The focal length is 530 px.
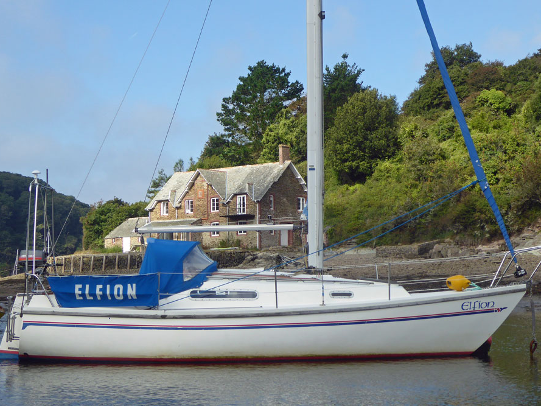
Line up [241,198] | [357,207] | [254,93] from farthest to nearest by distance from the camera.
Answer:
1. [254,93]
2. [241,198]
3. [357,207]

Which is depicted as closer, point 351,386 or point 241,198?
point 351,386

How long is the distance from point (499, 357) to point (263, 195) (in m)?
35.0

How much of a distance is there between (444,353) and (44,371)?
8219 mm

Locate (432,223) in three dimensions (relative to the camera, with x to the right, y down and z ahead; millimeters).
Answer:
(9755, 1246, 31843)

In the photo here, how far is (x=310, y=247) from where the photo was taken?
11.9 m

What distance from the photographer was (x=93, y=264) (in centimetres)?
4581

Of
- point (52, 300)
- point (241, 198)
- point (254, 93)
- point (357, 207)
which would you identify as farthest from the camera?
point (254, 93)

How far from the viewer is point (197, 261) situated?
11.9 metres

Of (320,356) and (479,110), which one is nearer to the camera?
(320,356)

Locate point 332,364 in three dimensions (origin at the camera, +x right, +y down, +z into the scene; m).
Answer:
(1.24, 3.22, 10.53)

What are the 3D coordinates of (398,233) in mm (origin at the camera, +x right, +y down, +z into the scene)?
(8031, 1902, 33049)

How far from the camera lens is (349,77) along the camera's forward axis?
55.6m

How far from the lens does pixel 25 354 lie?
1140cm

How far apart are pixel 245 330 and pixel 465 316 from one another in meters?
4.34

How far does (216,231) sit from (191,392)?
4.02 meters

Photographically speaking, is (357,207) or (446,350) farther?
(357,207)

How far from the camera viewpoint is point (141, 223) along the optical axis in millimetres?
56243

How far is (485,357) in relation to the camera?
11.0 meters

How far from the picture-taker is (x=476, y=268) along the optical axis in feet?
79.9

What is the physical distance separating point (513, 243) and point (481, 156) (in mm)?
7290

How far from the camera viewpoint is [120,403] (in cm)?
871

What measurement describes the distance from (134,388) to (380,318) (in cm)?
478
